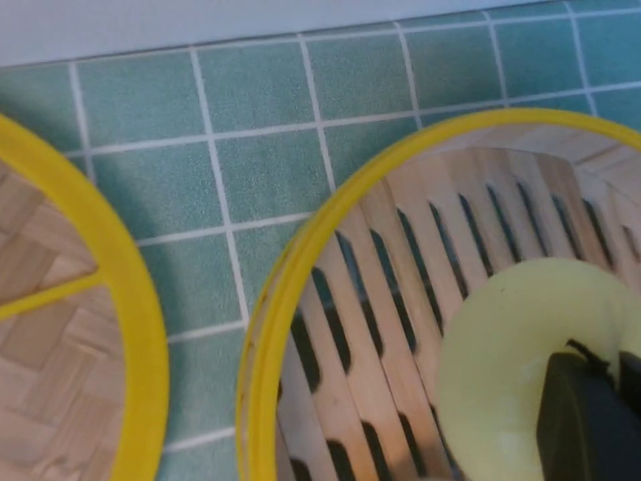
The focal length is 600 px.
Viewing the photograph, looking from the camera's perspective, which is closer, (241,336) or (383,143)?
(241,336)

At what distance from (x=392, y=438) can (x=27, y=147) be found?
0.17m

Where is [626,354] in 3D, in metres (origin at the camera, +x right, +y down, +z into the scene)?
(0.056, 0.021, 0.107)

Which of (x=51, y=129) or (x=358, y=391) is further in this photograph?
(x=51, y=129)

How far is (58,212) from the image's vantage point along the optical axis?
8.72 inches

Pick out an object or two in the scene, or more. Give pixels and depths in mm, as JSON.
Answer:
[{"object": "slats", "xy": [394, 267], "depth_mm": 233}]

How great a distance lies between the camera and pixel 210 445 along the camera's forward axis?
0.24 metres

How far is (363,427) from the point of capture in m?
0.22

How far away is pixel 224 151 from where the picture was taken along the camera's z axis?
263 millimetres

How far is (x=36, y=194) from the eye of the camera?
0.22 m

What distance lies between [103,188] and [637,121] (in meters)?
0.27

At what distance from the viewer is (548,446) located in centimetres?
10.6

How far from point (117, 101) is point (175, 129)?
0.083 ft

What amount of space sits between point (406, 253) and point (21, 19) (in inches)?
6.52

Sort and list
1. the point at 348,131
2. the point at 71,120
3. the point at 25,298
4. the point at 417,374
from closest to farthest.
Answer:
the point at 25,298
the point at 417,374
the point at 71,120
the point at 348,131

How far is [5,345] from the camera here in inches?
7.98

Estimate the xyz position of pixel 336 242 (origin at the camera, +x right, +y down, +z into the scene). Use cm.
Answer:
(0.6, 0.1, 22.5)

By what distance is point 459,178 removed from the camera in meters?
0.24
